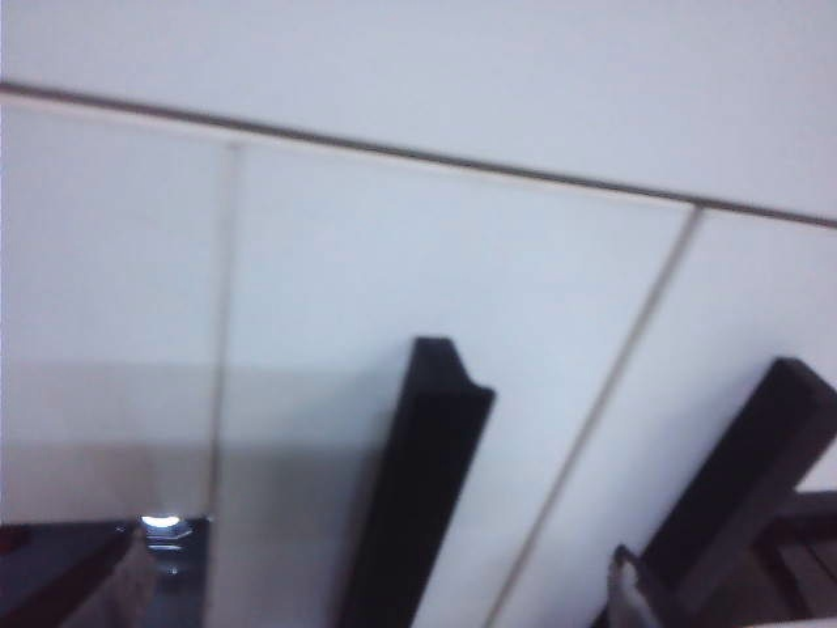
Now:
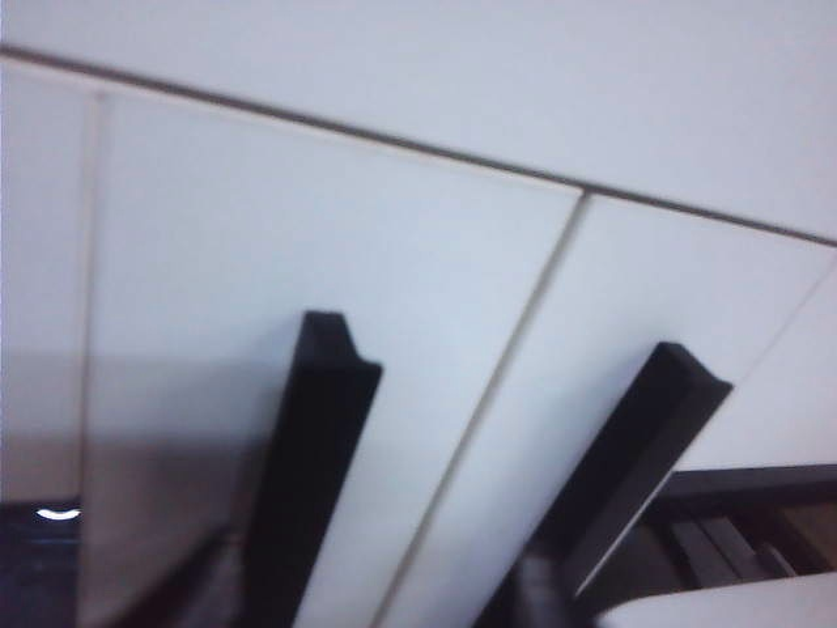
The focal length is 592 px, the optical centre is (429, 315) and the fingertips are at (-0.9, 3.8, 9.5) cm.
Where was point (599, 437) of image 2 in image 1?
[712, 457]
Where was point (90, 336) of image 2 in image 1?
[224, 351]
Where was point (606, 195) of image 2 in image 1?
[719, 209]
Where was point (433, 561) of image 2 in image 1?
[540, 575]
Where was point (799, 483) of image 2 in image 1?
out of view
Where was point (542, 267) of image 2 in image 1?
[651, 286]
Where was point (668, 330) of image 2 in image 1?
[784, 344]
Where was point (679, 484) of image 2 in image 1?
[788, 503]
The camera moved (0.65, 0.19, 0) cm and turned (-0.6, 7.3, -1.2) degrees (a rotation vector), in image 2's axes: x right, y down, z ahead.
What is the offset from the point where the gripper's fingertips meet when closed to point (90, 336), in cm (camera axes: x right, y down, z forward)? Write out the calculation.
Same point in image 1: (224, 351)
Lens distortion: small
With the camera's turn undone = (224, 351) rotated by (0.6, -7.3, 1.2) degrees = (135, 341)
Disparity in x = 135 − 90 = 45 px
Pixels from centre = 135 − 429 = -294 px
Depth = (focal length × move right − pixels from centre × move ahead) ÷ disparity = (592 × 0.65 − (-294) × 0) ÷ 45 = (384.8 − 0) ÷ 45 = 384.8 ÷ 45 = 8.6 cm
Right of the camera = (x − centre x) × depth ÷ focal length = (90 − 429) × 8.6 ÷ 592 = -4.9 cm
Down from the camera = (y − centre y) × depth ÷ focal length = (336 − 315) × 8.6 ÷ 592 = 0.3 cm
Offset = (right, down, depth) − fingertips = (-4.9, 0.3, 8.6) − (-0.9, 3.8, 9.5) = (-4.0, -3.5, -0.9) cm
Would the fingertips close on that exact spot? no
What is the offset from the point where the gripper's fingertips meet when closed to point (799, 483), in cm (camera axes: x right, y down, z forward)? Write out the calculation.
Same point in image 1: out of view, so can't triangulate
Estimated depth ≈ 19.4 cm
Right of the camera = (x − centre x) × depth ÷ focal length = (799 − 429) × 19.4 ÷ 592 = 12.1 cm
Down from the camera = (y − centre y) × depth ÷ focal length = (483 − 315) × 19.4 ÷ 592 = 5.5 cm
Offset = (right, down, depth) − fingertips = (12.1, 5.5, 19.4) − (-0.9, 3.8, 9.5) = (13.0, 1.7, 9.9) cm
Would the fingertips close on that exact spot? no
